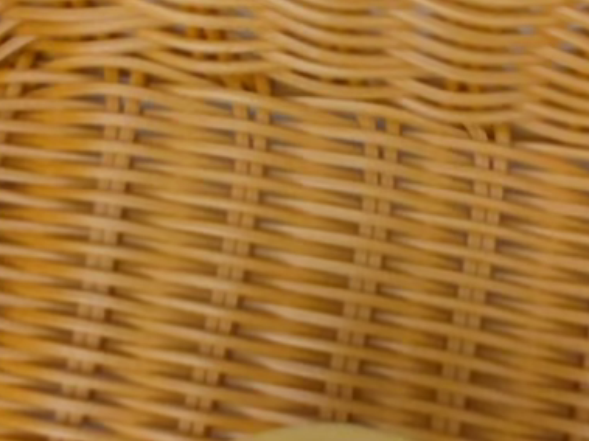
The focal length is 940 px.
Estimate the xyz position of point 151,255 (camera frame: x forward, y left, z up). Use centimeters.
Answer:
(19.3, 2.9, -0.7)

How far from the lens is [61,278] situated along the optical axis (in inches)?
7.59

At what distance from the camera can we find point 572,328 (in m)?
0.19

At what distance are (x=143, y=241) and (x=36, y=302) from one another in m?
0.03

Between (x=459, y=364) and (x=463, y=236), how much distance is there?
0.03 m

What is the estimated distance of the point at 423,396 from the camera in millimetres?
191

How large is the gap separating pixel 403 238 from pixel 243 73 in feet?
0.15

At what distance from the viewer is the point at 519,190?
0.19m

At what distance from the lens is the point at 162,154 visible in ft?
0.64

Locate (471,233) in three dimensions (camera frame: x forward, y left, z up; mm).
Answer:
(193, -36, -3)

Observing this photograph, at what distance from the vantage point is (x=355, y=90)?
0.19 metres

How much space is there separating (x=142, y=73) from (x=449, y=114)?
62 mm

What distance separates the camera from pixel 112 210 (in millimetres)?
193

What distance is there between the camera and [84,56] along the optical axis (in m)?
0.19

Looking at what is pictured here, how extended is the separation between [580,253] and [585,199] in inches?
0.44

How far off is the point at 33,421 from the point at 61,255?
0.03m

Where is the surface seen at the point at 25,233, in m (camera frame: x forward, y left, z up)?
(0.193, 0.054, -0.003)

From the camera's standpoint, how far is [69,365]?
19.2 cm
